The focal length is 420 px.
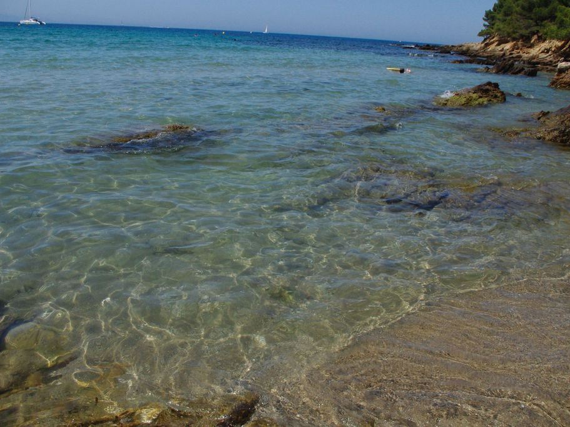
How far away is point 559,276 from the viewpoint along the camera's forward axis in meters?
5.28

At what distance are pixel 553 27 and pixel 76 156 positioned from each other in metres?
54.9

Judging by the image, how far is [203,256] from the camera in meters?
5.54

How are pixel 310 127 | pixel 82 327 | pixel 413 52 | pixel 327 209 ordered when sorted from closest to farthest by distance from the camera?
pixel 82 327, pixel 327 209, pixel 310 127, pixel 413 52

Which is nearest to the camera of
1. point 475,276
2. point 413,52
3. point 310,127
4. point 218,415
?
point 218,415

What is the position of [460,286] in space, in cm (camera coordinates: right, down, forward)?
(212, 87, 507)

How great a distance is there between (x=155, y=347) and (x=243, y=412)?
1.23 m

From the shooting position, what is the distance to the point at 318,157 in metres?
9.52

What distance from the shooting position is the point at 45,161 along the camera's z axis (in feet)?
27.4

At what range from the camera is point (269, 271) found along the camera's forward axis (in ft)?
17.3

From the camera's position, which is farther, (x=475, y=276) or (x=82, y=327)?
(x=475, y=276)

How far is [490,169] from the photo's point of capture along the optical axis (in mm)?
9354

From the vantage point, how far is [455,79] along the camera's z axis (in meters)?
31.4

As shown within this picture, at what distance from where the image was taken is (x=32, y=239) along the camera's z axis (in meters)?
5.73

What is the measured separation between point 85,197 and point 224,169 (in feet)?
8.92

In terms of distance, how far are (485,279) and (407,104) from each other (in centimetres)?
1422

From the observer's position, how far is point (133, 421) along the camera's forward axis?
3.07 meters

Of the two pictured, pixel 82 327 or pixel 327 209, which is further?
pixel 327 209

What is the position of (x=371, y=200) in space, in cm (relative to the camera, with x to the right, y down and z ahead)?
(152, -23, 741)

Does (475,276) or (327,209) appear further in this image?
(327,209)

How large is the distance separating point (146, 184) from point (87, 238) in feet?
6.85

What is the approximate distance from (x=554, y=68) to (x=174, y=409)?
49.9m

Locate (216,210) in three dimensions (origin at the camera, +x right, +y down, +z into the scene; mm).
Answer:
(-1095, -50, 6816)
